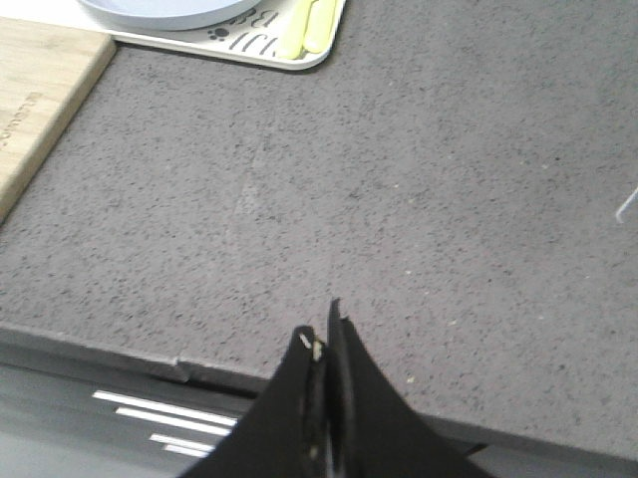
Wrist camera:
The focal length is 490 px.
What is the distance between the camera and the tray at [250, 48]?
~453 millimetres.

